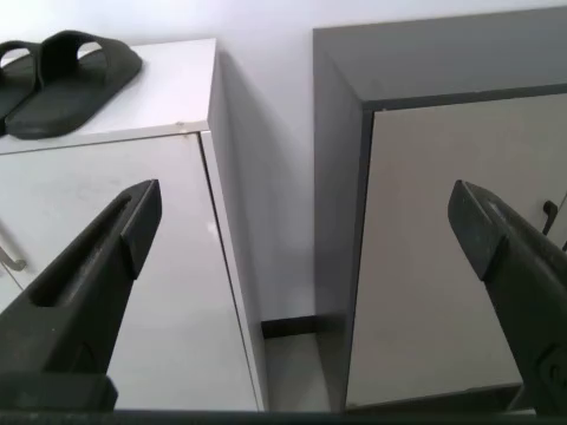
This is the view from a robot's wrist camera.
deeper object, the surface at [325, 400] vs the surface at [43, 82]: The surface at [325, 400]
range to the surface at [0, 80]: 423 millimetres
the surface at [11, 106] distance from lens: 377 millimetres
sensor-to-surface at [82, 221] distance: 411 millimetres
